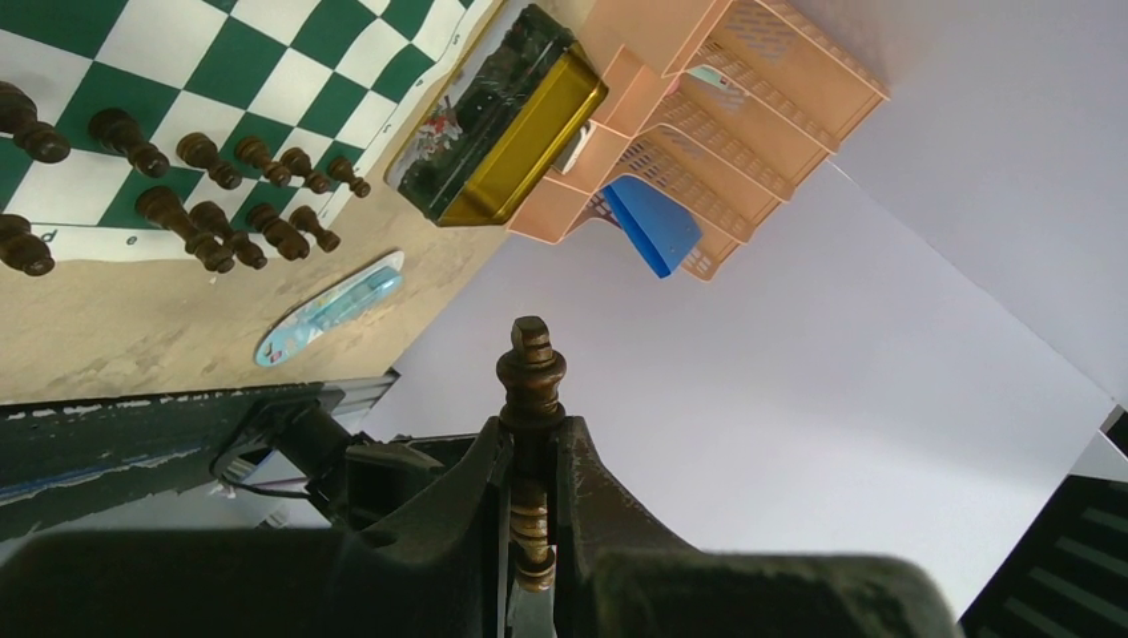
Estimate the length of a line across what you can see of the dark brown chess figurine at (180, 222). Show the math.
Real size ≈ 5.2 cm
Endpoints: (144, 193), (233, 266)
Apparent size = √((233 - 144)² + (266 - 193)²) = 115 px
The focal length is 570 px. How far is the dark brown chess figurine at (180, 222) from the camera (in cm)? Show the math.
Depth = focal length × real size / apparent size = 570 × 5.2 / 115 = 25.8 cm
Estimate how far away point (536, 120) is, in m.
0.557
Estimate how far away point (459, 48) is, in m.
0.378
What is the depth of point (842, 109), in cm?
73.2
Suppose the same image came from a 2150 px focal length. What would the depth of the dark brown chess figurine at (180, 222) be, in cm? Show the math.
Depth = focal length × real size / apparent size = 2150 × 5.2 / 115 = 97.2 cm
